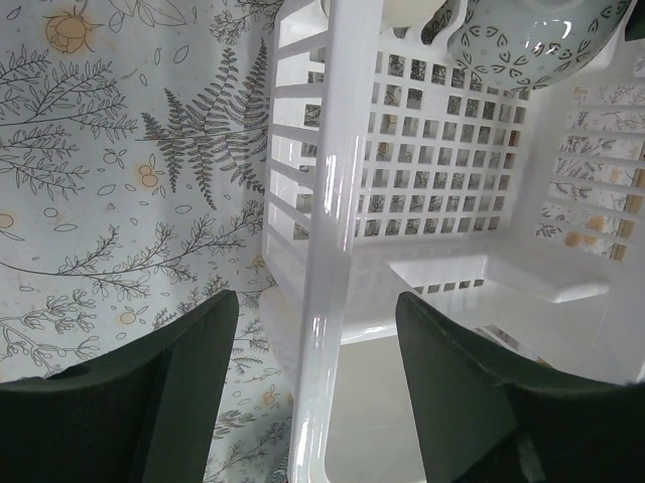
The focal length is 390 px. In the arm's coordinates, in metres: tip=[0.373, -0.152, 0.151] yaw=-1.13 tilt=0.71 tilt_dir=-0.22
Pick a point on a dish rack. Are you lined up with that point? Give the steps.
Dish rack: pixel (489, 200)
Spot straight below the gripper: (314, 296)
Gap right in the picture: about 0.245 m
Gap up in the picture: about -0.012 m (measured in the arm's xy plane; from this camera angle, the point appears above the landing spot)
Picture right, in the arm's axes = (cos(yaw), sin(yaw)) = (cos(-1.13), sin(-1.13)) = (0.427, -0.904)
Picture up, in the arm's axes = (-sin(yaw), cos(yaw)) = (0.904, 0.427)
Move = gap right * picture right + gap up * picture up = 0.245 * (0.427, -0.904) + (-0.012) * (0.904, 0.427) = (0.094, -0.227) m
Goal = tip + move = (0.373, -0.152) + (0.094, -0.227) = (0.467, -0.379) m
Distance to move = sqrt(0.094^2 + (-0.227)^2) = 0.246 m
Lined up (within 0.02 m)? 0.246 >= 0.02, so no
